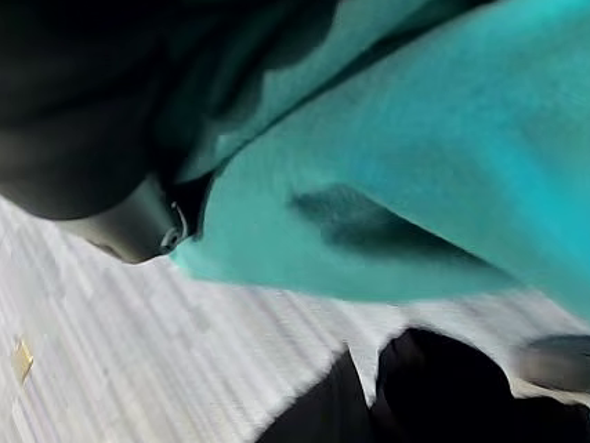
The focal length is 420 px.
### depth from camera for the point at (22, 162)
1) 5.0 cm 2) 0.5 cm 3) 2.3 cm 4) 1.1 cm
1

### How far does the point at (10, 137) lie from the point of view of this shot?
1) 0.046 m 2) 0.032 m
1

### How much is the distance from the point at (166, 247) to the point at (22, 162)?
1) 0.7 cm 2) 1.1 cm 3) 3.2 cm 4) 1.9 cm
3

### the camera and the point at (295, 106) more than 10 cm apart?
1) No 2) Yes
1

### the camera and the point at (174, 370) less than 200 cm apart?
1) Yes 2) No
1

